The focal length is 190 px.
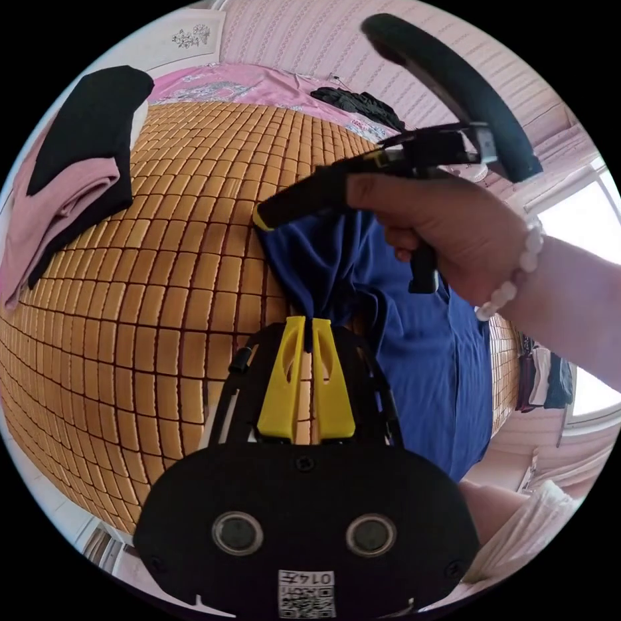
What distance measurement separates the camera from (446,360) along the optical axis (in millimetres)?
291

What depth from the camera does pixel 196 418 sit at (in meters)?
0.14

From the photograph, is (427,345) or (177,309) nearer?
(177,309)

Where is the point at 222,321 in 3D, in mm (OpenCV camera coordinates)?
(-91, 10, 180)

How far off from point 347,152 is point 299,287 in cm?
41.9

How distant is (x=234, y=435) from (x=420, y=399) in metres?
0.29

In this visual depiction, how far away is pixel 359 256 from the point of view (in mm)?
260

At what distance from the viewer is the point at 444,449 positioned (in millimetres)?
244

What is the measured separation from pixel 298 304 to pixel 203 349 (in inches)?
4.47

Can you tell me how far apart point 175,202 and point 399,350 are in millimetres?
381

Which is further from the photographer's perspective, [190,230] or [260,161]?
[260,161]

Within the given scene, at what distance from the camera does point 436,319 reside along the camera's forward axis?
30.5 centimetres

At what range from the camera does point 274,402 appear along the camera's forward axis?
6.8cm

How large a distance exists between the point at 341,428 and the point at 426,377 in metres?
0.28

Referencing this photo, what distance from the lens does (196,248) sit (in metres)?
0.19

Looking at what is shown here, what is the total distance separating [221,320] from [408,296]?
0.910 ft

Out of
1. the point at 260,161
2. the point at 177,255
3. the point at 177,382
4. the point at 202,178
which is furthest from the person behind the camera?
the point at 260,161

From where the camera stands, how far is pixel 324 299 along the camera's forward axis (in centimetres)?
22.1

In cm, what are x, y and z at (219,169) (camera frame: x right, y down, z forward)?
(-14.5, -22.5, 22.8)

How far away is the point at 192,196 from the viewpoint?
20.3 cm

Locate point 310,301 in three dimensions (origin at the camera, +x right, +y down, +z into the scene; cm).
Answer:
(0.0, -1.1, 21.7)

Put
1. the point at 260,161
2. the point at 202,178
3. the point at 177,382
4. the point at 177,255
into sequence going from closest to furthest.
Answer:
1. the point at 177,382
2. the point at 177,255
3. the point at 202,178
4. the point at 260,161

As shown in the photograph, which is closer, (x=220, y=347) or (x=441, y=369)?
(x=220, y=347)
